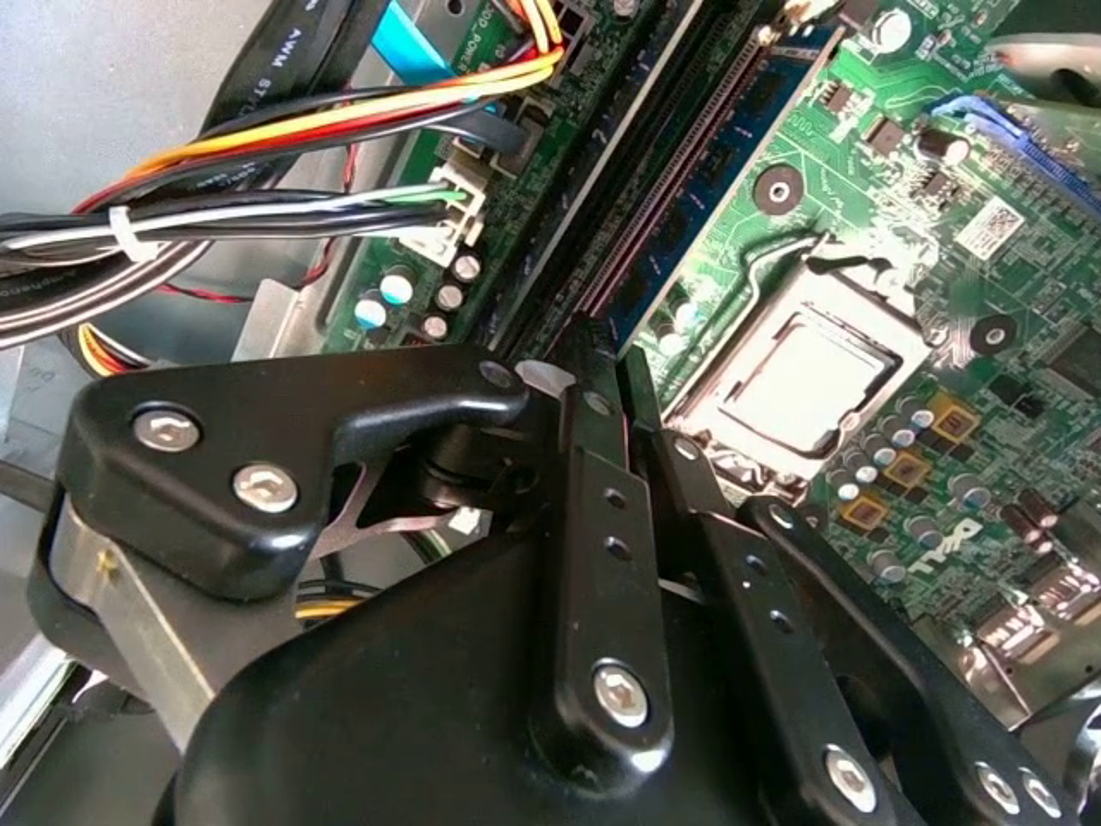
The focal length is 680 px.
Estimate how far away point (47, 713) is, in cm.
16.0
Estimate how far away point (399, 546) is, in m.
0.231
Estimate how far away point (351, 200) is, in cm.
12.2
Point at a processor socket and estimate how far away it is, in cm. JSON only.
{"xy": [819, 360], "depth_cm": 17.9}
